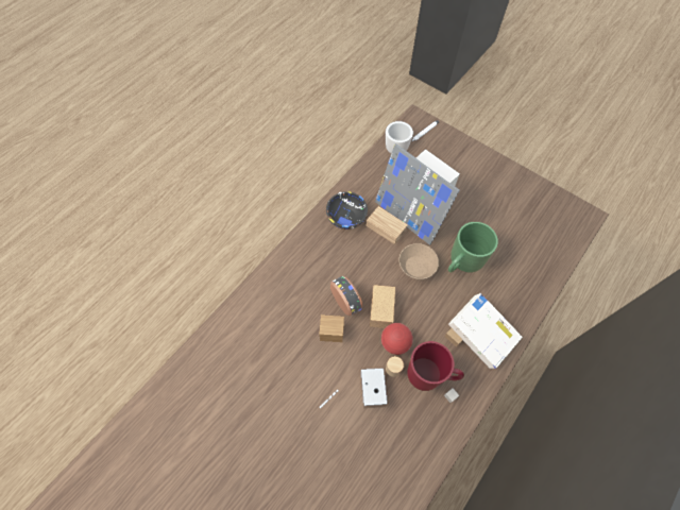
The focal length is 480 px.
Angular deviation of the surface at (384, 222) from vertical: 89 deg
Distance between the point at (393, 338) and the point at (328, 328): 13.7 cm
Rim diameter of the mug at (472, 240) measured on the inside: 8.1 cm
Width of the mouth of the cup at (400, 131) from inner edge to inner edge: 5.9 cm
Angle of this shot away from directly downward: 27 deg
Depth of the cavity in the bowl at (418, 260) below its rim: 2.9 cm
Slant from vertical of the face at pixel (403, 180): 14 deg
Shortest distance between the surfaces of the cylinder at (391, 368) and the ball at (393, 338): 0.7 cm
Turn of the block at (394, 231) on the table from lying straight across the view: 38 deg
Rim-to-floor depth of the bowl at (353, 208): 3.3 cm
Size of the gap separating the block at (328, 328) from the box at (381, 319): 5.8 cm
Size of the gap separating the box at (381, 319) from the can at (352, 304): 2.0 cm
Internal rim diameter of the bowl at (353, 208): 9.3 cm
